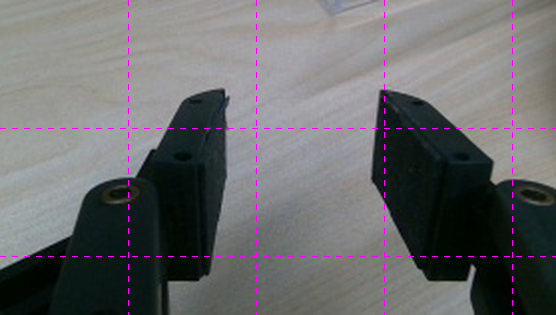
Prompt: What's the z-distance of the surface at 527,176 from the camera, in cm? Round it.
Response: 15 centimetres

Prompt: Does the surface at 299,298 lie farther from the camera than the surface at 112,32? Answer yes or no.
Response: no

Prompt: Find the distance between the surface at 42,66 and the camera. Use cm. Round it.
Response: 15 centimetres

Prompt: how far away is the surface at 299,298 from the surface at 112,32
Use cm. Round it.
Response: 11 centimetres

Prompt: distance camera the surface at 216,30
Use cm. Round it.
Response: 16 centimetres

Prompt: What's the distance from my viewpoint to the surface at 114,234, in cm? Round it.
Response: 6 centimetres

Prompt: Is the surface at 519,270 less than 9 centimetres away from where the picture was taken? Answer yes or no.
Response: yes

